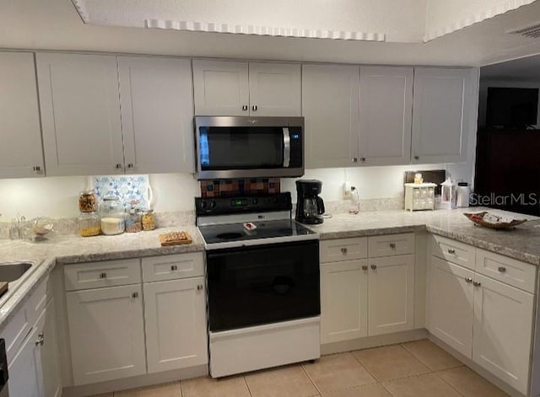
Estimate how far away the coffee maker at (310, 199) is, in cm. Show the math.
Edge pixels: (310, 179), (309, 224)
True span ≈ 33.7 cm
Span in pixels = √((310 - 309)² + (224 - 179)²) = 45 px
Focal length ≈ 390 px
Distance = focal length · true span / span in pixels = 390 · 33.7 / 45 = 292.1 cm
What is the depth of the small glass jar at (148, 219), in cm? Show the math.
Edge pixels: (148, 210), (148, 231)
True span ≈ 15.1 cm
Span in pixels = 231 - 210 = 21 px
Distance = focal length · true span / span in pixels = 390 · 15.1 / 21 = 280.4 cm
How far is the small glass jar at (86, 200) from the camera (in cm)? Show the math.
Edge pixels: (88, 191), (88, 213)
True span ≈ 15.2 cm
Span in pixels = 213 - 191 = 22 px
Distance = focal length · true span / span in pixels = 390 · 15.2 / 22 = 269.5 cm
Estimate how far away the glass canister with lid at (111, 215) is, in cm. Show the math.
Edge pixels: (111, 195), (113, 235)
True span ≈ 27.9 cm
Span in pixels = √((113 - 111)² + (235 - 195)²) = 40 px
Distance = focal length · true span / span in pixels = 390 · 27.9 / 40 = 272.0 cm
